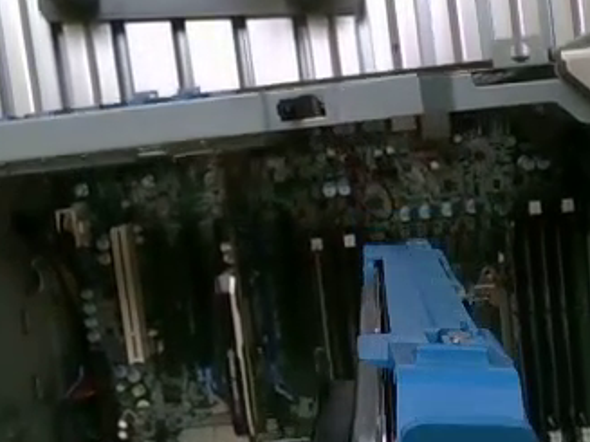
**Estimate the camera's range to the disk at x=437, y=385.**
11.4 centimeters

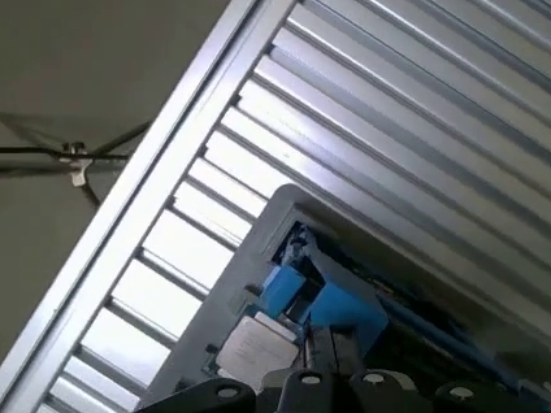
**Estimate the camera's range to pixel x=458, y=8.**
32.8 centimeters

